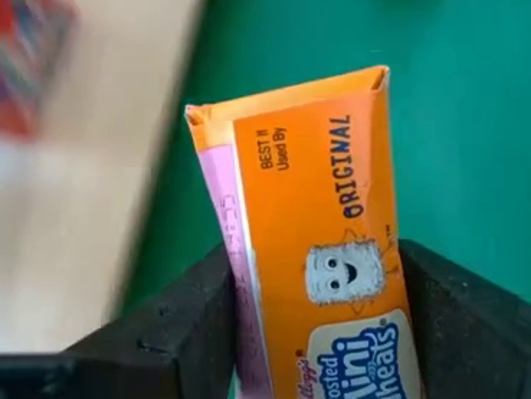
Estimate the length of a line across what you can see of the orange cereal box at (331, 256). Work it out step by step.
True size ≈ 3.2 cm
Opposite edges: (231, 268), (396, 249)
Size in pixels = √((396 - 231)² + (268 - 249)²) = 166 px
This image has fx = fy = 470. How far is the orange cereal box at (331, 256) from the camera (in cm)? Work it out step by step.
Depth = focal length × true size / size in pixels = 470 × 3.2 / 166 = 9.1 cm
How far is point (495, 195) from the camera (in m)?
0.248
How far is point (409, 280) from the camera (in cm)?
9.4
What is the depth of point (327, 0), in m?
0.263
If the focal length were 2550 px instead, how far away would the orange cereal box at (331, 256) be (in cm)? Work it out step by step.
Depth = focal length × true size / size in pixels = 2550 × 3.2 / 166 = 49.2 cm
